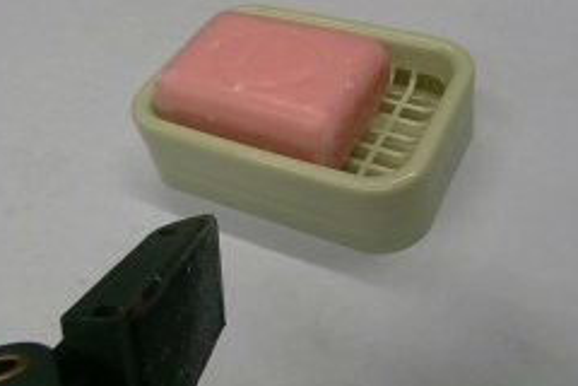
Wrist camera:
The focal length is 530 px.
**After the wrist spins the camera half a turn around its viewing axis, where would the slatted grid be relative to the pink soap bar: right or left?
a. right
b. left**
b

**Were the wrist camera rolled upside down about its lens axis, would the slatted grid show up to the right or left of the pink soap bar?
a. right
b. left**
b

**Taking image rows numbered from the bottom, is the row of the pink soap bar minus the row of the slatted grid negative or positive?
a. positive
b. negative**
a

